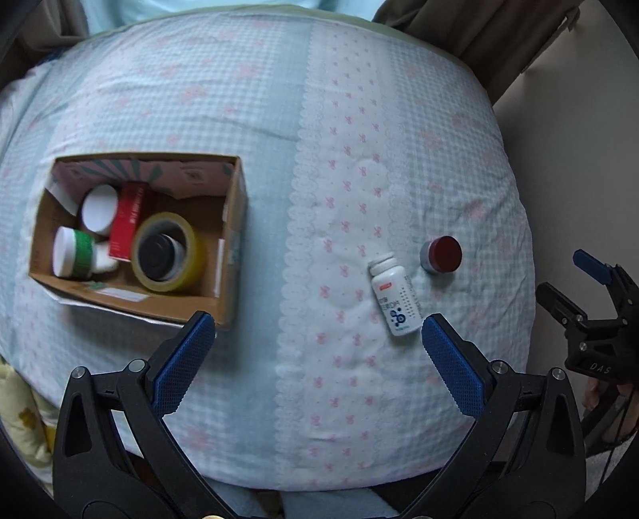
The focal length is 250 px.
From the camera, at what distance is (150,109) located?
1.025ft

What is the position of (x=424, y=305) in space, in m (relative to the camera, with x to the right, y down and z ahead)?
(0.154, 0.090, 0.329)

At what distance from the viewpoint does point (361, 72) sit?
1.313ft

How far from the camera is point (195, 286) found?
27.6cm

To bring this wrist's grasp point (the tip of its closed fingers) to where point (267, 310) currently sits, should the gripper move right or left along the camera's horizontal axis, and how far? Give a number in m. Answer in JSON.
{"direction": "left", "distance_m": 0.065}

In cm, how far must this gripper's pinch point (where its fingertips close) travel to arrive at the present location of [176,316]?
14.3

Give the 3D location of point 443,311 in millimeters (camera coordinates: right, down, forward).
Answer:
(188, 102, 331)

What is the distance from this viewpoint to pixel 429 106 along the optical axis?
41.4cm

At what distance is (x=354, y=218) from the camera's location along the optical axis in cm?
34.1

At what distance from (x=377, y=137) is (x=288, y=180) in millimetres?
167

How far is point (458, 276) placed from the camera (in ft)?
1.14

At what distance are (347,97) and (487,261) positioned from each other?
382 mm

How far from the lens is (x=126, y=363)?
0.774 feet

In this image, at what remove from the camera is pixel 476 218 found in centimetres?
37.3

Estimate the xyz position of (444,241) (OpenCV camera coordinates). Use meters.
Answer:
(0.177, -0.004, 0.318)

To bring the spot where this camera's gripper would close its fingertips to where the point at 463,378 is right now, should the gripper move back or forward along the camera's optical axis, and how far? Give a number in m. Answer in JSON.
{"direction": "back", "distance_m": 0.062}

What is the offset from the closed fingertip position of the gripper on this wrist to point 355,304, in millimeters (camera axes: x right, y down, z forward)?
(48, 45, 188)

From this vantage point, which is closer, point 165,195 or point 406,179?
point 165,195

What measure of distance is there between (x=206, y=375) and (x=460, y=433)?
0.43 m

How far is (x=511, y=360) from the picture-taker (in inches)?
13.22

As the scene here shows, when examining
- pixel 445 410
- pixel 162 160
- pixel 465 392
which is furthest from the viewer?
pixel 445 410

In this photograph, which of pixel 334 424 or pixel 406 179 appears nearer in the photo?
pixel 334 424

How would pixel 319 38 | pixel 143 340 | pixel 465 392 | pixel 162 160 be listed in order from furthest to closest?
pixel 319 38 > pixel 143 340 > pixel 162 160 > pixel 465 392

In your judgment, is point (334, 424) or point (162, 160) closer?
point (162, 160)

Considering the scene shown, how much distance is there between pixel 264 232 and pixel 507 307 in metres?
0.45

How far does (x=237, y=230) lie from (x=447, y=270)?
0.28 meters

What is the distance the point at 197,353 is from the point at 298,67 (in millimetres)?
477
